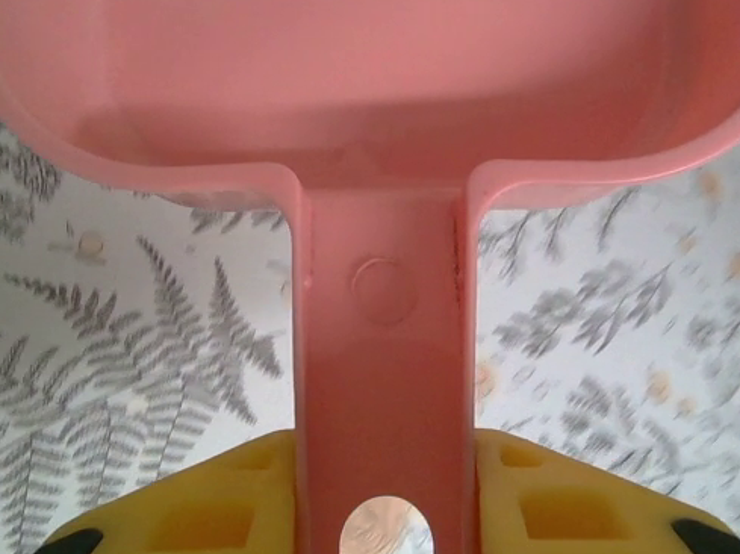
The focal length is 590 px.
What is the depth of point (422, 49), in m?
0.119
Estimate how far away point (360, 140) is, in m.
0.118
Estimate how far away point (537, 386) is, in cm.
26.0
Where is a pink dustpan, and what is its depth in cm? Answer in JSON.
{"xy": [380, 61], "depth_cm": 11.9}
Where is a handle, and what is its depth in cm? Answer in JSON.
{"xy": [385, 262], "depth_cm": 8.3}
